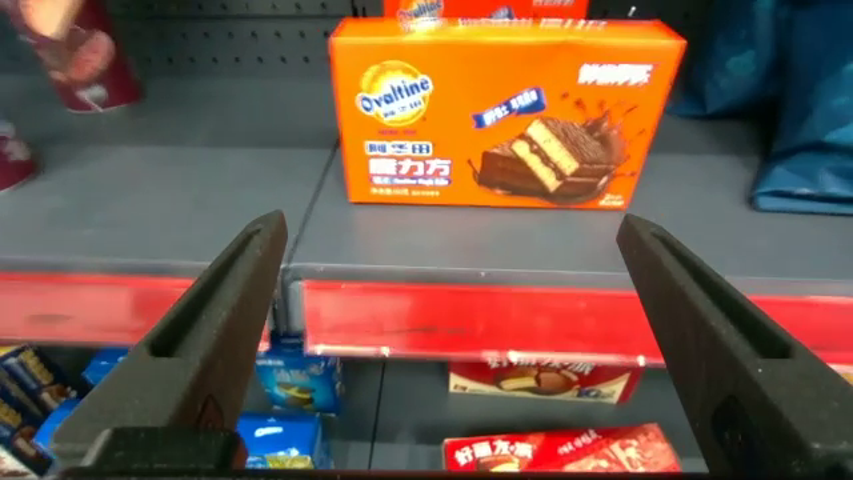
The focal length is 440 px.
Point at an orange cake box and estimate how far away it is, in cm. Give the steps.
Position in the image: (499, 112)
Edge pixels: (337, 108), (660, 115)
Size in pixels = √((660 - 337)² + (115 - 108)²) = 323 px
Actual size ≈ 17.6 cm
Depth = focal length × actual size / size in pixels = 440 × 17.6 / 323 = 24.0 cm
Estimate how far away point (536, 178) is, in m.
0.262
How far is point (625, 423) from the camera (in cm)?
59.1
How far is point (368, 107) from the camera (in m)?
0.240
